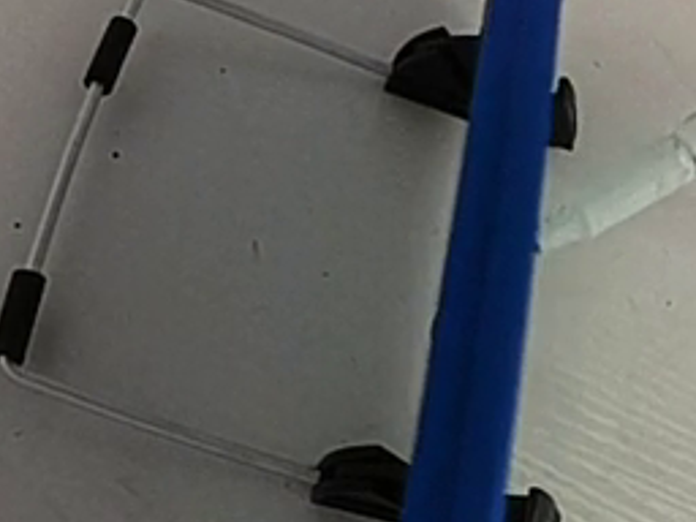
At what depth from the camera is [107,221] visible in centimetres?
29.2

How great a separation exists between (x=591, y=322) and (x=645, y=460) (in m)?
0.05

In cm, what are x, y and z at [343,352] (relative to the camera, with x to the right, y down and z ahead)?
(-0.1, 2.9, 29.2)

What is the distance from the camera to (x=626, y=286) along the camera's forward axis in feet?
1.09

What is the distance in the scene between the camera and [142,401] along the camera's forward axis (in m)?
0.27

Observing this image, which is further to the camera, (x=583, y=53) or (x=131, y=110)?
(x=583, y=53)

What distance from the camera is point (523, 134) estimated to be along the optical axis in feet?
0.21

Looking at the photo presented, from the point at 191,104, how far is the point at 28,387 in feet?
0.38

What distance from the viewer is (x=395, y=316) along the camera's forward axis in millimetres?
302

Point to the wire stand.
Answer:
(169, 254)

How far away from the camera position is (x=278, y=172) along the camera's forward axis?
1.037 ft

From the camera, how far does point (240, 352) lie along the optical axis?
28.3cm

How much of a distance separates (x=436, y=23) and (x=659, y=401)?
17.4 centimetres

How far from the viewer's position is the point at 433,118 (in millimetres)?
344

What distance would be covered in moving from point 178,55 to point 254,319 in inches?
4.18

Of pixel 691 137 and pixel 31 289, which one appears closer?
pixel 691 137

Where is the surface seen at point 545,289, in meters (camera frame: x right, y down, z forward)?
(0.070, 0.010, 0.322)
